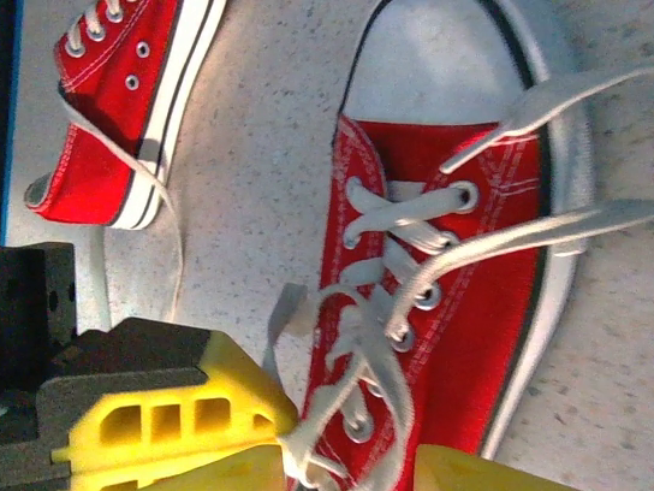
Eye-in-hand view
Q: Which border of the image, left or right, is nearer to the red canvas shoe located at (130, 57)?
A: Left.
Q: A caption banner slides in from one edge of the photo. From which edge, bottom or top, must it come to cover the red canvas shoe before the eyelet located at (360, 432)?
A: Top.
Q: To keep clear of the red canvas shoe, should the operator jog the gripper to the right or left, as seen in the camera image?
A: Right.
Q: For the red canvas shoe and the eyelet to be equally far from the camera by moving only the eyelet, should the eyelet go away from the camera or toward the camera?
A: Away from the camera.
